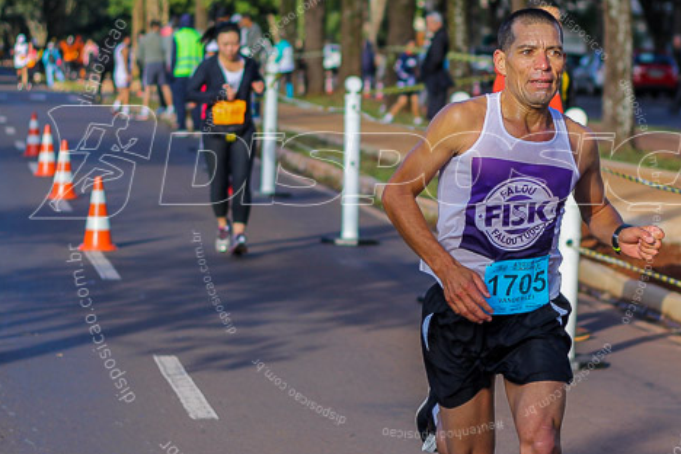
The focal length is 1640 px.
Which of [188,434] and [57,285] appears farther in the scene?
[57,285]

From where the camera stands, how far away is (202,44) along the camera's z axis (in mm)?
22204

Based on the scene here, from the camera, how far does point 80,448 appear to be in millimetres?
7535

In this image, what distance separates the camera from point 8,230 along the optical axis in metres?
15.5

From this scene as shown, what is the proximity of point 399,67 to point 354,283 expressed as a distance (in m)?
26.4

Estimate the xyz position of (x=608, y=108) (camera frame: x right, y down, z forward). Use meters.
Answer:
(3.70, -1.63, 22.49)

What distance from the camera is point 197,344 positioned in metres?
10.2

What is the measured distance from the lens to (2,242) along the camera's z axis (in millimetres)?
14687

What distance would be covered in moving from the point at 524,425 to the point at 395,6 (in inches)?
1394

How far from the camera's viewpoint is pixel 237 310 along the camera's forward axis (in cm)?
1149

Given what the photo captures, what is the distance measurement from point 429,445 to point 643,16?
65.2 meters

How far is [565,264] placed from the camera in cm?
922

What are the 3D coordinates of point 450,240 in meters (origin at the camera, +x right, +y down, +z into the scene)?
(0.37, 0.05, 5.47)

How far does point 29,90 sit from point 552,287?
169ft

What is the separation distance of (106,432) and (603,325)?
454 centimetres

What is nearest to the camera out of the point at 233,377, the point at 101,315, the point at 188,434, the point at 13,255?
the point at 188,434

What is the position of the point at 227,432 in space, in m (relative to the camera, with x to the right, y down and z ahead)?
(-0.54, 0.98, 7.91)

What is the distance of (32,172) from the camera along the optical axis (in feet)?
70.6

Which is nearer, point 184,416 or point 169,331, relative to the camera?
point 184,416

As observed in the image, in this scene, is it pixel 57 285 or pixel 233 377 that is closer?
pixel 233 377

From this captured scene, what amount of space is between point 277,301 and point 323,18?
31441 millimetres

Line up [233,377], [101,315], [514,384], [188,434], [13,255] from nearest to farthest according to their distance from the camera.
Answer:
[514,384]
[188,434]
[233,377]
[101,315]
[13,255]

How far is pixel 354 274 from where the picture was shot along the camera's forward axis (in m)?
13.5
